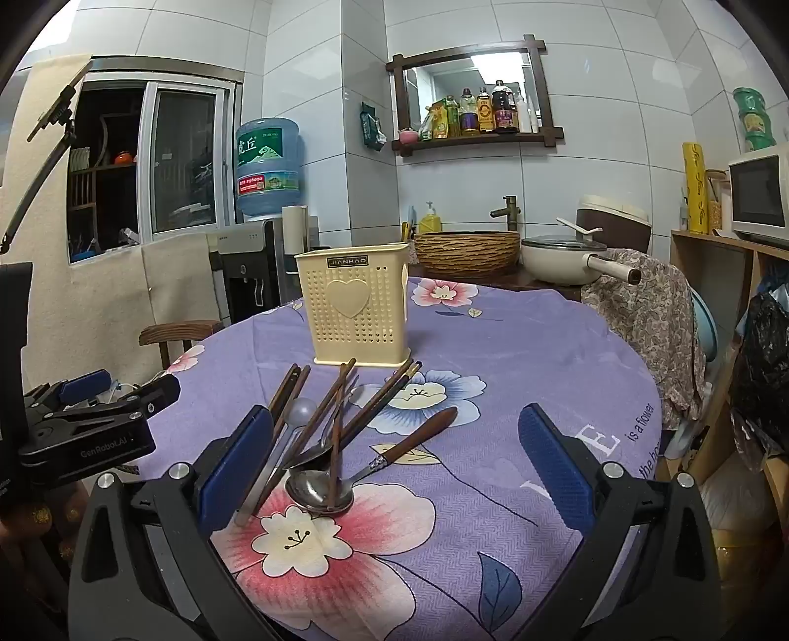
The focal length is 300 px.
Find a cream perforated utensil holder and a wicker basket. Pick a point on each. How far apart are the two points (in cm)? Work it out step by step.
Cream perforated utensil holder: at (351, 288), depth ~ 37.3 cm
Wicker basket: at (445, 252), depth ~ 93.1 cm
Offset in the image plane ~ 27.1 cm
Depth offset = 93.1 - 37.3 = 55.8 cm
Distance = sqrt(offset in the image plane**2 + depth offset**2) = sqrt(27.1**2 + 55.8**2) = 62.0 cm
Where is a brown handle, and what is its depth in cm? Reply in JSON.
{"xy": [439, 421], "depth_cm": 26.4}
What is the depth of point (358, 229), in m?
1.144
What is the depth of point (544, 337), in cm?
42.4
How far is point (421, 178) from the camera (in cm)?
131.1
